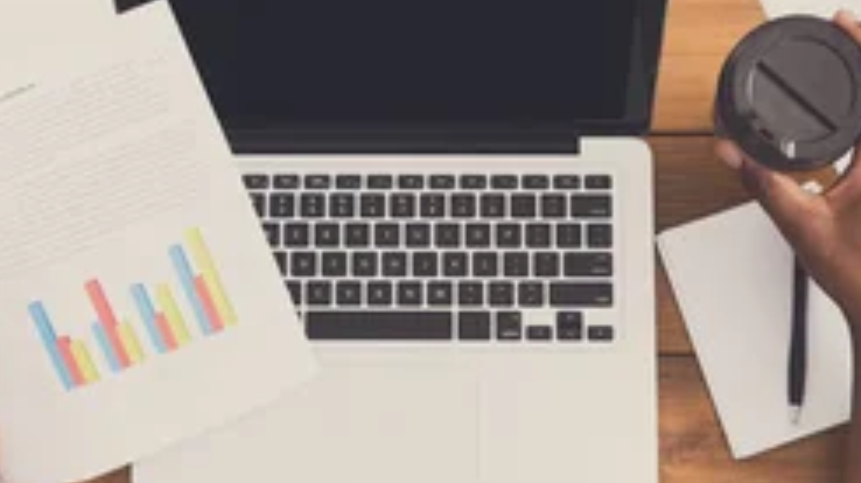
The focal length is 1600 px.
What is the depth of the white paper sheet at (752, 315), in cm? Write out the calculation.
Edge pixels: (722, 211), (806, 437)
Real size ~ 16.4 cm
Apparent size = sqrt((806 - 722)**2 + (437 - 211)**2) = 241 px
Distance = focal length * real size / apparent size = 1600 * 16.4 / 241 = 108.9 cm
